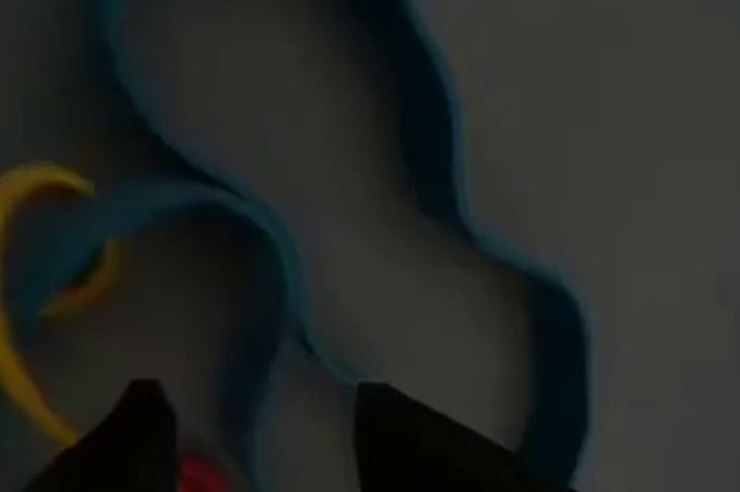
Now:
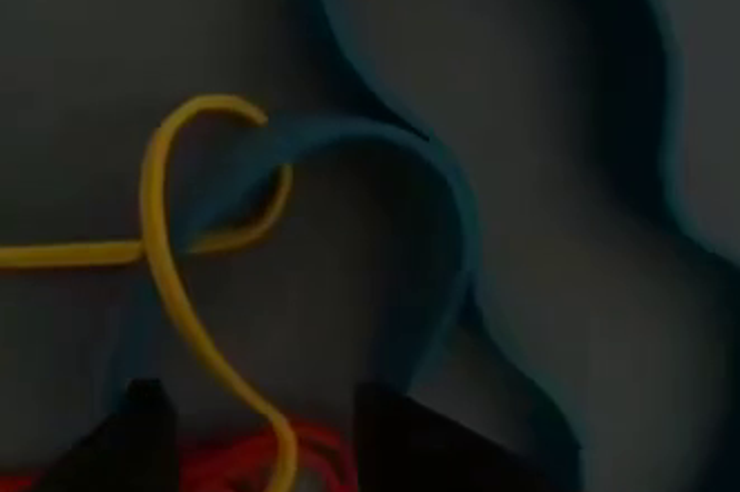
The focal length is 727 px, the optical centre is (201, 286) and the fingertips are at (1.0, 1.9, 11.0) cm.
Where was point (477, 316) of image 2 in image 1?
[309, 347]
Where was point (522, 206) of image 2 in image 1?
[340, 239]
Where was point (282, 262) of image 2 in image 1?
[120, 316]
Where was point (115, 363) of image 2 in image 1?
out of view
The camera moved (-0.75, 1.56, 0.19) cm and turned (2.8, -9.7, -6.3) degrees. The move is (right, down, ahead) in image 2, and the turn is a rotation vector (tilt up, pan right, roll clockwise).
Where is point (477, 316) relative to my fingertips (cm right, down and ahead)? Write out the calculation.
In image 1: (309, 347)
Lens distortion: small
With the camera's turn undone = (309, 347) rotated by (-2.8, 9.7, 6.3) degrees = (430, 405)
Disparity in y = 405 - 316 = 89 px
Pixels from centre = 405 - 286 = 119 px
Depth = (focal length * move down - pixels from centre * move ahead) / disparity = (727 * 1.56 - 119 * 0.19) / 89 = (1134.12 - 22.61) / 89 = 1111.51 / 89 = 12.5 cm
Right of the camera = (x - centre x) * depth / focal length = (477 - 201) * 12.5 / 727 = 4.7 cm
Down from the camera = (y - centre y) * depth / focal length = (316 - 286) * 12.5 / 727 = 0.5 cm
From the fingertips = (right, down, depth) - fingertips = (4.7, 0.5, 12.5) - (1.0, 1.9, 11.0) = (3.7, -1.4, 1.5) cm
Would closing now pinch that exact spot? no
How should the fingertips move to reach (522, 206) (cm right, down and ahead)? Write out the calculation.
In image 1: (340, 239)
Lens distortion: small
With the camera's turn undone = (340, 239) rotated by (-2.8, 9.7, 6.3) degrees = (475, 296)
Disparity in y = 296 - 206 = 90 px
Pixels from centre = 296 - 286 = 10 px
Depth = (focal length * move down - pixels from centre * move ahead) / disparity = (727 * 1.56 - 10 * 0.19) / 90 = (1134.12 - 1.9) / 90 = 1132.22 / 90 = 12.6 cm
Right of the camera = (x - centre x) * depth / focal length = (522 - 201) * 12.6 / 727 = 5.6 cm
Down from the camera = (y - centre y) * depth / focal length = (206 - 286) * 12.6 / 727 = -1.4 cm
From the fingertips = (right, down, depth) - fingertips = (5.6, -1.4, 12.6) - (1.0, 1.9, 11.0) = (4.6, -3.3, 1.6) cm
Would closing now pinch that exact spot? no
